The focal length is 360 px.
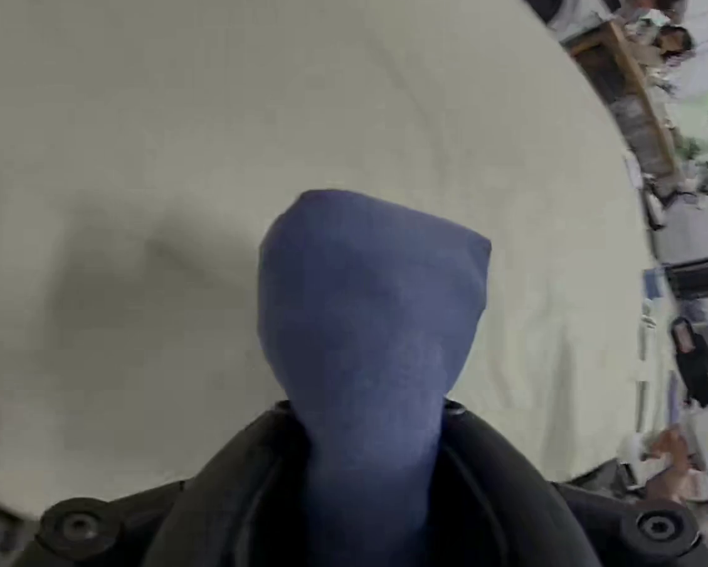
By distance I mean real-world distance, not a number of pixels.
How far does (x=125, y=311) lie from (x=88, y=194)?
69mm

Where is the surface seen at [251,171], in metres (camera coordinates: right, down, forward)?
(-0.068, -0.073, 0.222)

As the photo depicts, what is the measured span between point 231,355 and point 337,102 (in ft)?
0.692

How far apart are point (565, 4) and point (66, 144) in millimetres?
1666

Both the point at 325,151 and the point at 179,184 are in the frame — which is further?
the point at 325,151

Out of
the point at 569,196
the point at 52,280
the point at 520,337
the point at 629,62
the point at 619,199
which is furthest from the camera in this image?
the point at 629,62

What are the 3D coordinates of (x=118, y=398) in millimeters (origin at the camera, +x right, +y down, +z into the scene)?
(-129, 67, 165)

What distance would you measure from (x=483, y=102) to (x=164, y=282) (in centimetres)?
42.9

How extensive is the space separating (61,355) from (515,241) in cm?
44.4

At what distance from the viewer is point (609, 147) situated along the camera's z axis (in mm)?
849

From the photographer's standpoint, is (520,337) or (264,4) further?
(520,337)

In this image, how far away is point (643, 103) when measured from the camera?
1.297 metres

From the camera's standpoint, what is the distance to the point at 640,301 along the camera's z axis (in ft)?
2.658

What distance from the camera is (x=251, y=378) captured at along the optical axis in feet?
0.698

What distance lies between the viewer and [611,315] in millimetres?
617

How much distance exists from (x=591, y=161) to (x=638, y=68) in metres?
1.223

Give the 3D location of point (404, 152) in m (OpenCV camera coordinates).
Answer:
(0.046, -0.118, 0.307)

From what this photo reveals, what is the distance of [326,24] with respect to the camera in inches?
10.56

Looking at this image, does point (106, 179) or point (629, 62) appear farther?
point (629, 62)

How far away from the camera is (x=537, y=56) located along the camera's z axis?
2.006ft

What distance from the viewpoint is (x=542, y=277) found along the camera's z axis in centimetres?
43.7

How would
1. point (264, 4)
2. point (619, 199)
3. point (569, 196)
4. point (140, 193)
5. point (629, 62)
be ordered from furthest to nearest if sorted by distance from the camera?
point (629, 62) → point (619, 199) → point (569, 196) → point (264, 4) → point (140, 193)

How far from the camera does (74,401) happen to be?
0.151 meters
